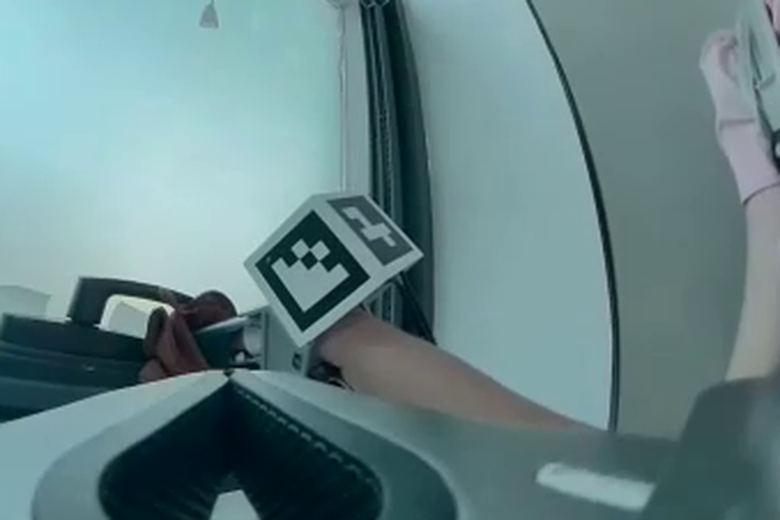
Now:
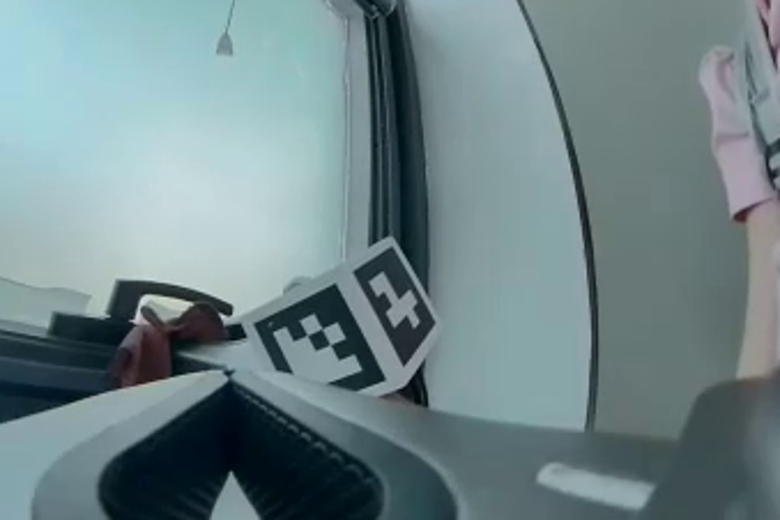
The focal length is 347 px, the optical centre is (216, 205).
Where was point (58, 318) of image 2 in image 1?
[9, 321]
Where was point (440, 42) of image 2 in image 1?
[439, 32]
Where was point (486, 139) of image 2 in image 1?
[491, 129]
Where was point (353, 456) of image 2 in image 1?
on the gripper
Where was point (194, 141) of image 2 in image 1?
[175, 126]
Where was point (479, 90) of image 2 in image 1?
[482, 80]
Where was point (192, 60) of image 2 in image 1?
[174, 40]
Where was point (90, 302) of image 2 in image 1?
[50, 303]
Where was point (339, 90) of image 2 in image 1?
[334, 81]
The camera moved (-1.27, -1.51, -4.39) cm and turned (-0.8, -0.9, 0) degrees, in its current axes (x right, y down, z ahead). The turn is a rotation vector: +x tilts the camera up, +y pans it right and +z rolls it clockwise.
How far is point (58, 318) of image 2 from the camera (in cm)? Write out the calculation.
Same point in image 1: (9, 321)
Lens distortion: too large to triangulate
Estimated depth ≈ 26.6 cm
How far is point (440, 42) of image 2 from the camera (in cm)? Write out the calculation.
Same point in image 1: (439, 32)
Lens distortion: too large to triangulate
Estimated depth ≈ 62.8 cm
